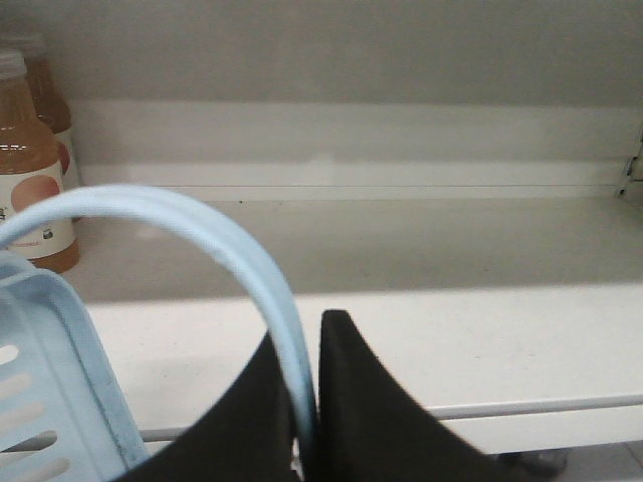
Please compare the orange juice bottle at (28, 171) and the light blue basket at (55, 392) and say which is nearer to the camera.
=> The light blue basket.
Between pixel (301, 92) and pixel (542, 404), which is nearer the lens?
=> Pixel (542, 404).
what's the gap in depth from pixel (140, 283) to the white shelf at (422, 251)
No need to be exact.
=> 9 cm.
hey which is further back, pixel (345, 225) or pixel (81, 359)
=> Pixel (345, 225).
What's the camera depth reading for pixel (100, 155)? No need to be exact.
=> 57 cm.
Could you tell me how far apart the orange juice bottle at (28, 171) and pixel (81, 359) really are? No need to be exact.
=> 26 cm.
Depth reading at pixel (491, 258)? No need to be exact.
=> 52 cm.
